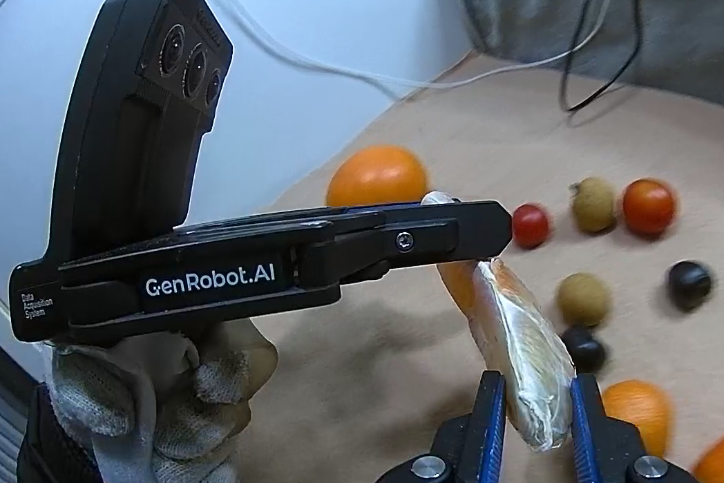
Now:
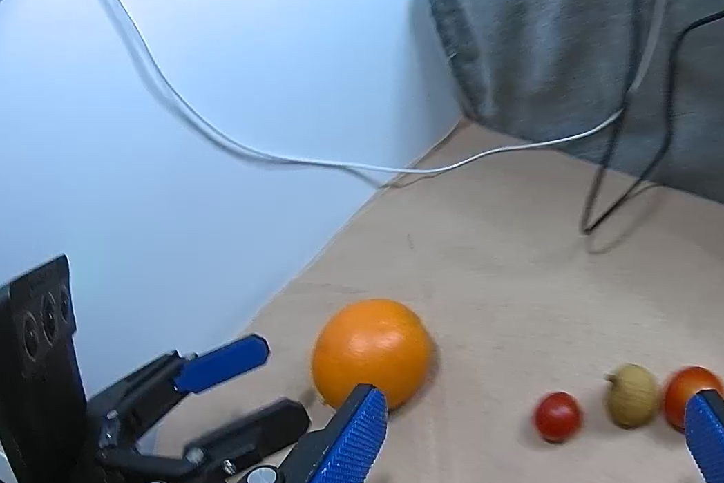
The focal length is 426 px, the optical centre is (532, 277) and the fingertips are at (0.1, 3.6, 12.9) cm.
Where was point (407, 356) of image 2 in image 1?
[408, 181]
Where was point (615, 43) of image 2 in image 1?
out of view
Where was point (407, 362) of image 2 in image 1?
[407, 185]
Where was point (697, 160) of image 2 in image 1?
[662, 58]
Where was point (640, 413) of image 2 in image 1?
[599, 214]
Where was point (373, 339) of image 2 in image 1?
[381, 170]
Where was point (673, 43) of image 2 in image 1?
out of view
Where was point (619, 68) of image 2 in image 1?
out of view
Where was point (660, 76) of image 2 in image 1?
out of view
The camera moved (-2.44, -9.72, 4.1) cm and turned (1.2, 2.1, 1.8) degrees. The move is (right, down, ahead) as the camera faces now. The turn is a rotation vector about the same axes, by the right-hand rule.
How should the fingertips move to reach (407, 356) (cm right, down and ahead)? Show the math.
In image 1: (408, 181)
Lens distortion: small
Without the rotation = (408, 181) rotated by (-1.2, -2.1, -1.8) degrees = (389, 193)
Disparity in y = 193 - 356 = -163 px
Pixels from centre = 193 - 277 = -84 px
Depth = (focal length × move down - pixels from centre × move ahead) / disparity = (426 × (-9.72) - (-84) × 4.1) / (-163) = (-4140.72 - (-344.4)) / (-163) = -3796.32 / (-163) = 23.3 cm
Right of the camera ≈ -7.2 cm
Down from the camera ≈ 4.6 cm
Offset = (right, down, depth) - fingertips = (-7.2, 4.6, 23.3) - (0.1, 3.6, 12.9) = (-7.3, 1.0, 10.4) cm
Between the fingers? no
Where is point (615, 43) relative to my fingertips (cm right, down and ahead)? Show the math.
In image 1: out of view, so can't triangulate
Depth by eye ≈ 25.2 cm
Right of the camera ≈ 5.6 cm
Down from the camera ≈ -15.8 cm
Offset = (right, down, depth) - fingertips = (5.6, -15.8, 25.2) - (0.1, 3.6, 12.9) = (5.5, -19.4, 12.3) cm
Between the fingers? no
